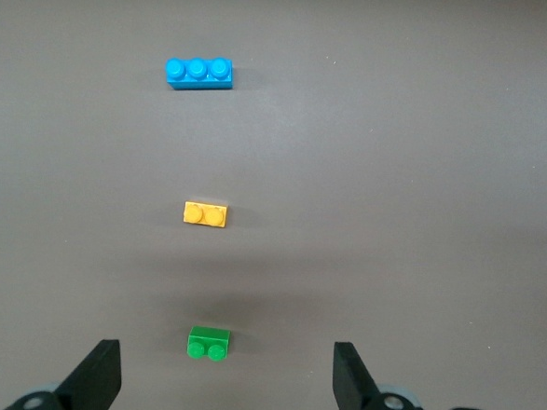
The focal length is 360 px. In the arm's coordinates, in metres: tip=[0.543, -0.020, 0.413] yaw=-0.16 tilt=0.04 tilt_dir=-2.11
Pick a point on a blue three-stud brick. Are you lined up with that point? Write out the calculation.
Blue three-stud brick: pixel (198, 73)
Going straight down, the gripper lands at: (249, 217)
Gap right in the image ≈ -0.069 m
Gap up in the image ≈ 0.217 m
Image right, in the arm's axes = (cos(yaw), sin(yaw)) = (cos(-0.16), sin(-0.16)) = (0.987, -0.159)
Image up, in the arm's axes = (-sin(yaw), cos(yaw)) = (0.159, 0.987)
Move = gap right × image right + gap up × image up = -0.069 × (0.987, -0.159) + 0.217 × (0.159, 0.987) = (-0.034, 0.225) m
Target = tip + move = (0.543, -0.020) + (-0.034, 0.225) = (0.509, 0.205) m
Distance to move = √((-0.034)² + 0.225²) = 0.228 m
Lined up (within 0.02 m)? 0.228 ≥ 0.02, so no
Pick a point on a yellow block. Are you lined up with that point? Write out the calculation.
Yellow block: pixel (198, 212)
Going straight down, the gripper lands at: (249, 217)
Gap right in the image ≈ -0.075 m
Gap up in the image ≈ 0.015 m
Image right, in the arm's axes = (cos(yaw), sin(yaw)) = (cos(-0.16), sin(-0.16)) = (0.987, -0.159)
Image up, in the arm's axes = (-sin(yaw), cos(yaw)) = (0.159, 0.987)
Move = gap right × image right + gap up × image up = -0.075 × (0.987, -0.159) + 0.015 × (0.159, 0.987) = (-0.072, 0.027) m
Target = tip + move = (0.543, -0.020) + (-0.072, 0.027) = (0.471, 0.007) m
Distance to move = √((-0.072)² + 0.027²) = 0.077 m
Lined up (within 0.02 m)? 0.077 ≥ 0.02, so no
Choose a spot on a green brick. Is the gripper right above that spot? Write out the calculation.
Green brick: pixel (208, 341)
Going straight down, the gripper lands at: (249, 217)
Gap right in the image ≈ -0.067 m
Gap up in the image ≈ -0.188 m
Image right, in the arm's axes = (cos(yaw), sin(yaw)) = (cos(-0.16), sin(-0.16)) = (0.987, -0.159)
Image up, in the arm's axes = (-sin(yaw), cos(yaw)) = (0.159, 0.987)
Move = gap right × image right + gap up × image up = -0.067 × (0.987, -0.159) + (-0.188) × (0.159, 0.987) = (-0.096, -0.175) m
Target = tip + move = (0.543, -0.020) + (-0.096, -0.175) = (0.447, -0.195) m
Distance to move = √((-0.096)² + (-0.175)²) = 0.200 m
Lined up (within 0.02 m)? 0.200 ≥ 0.02, so no
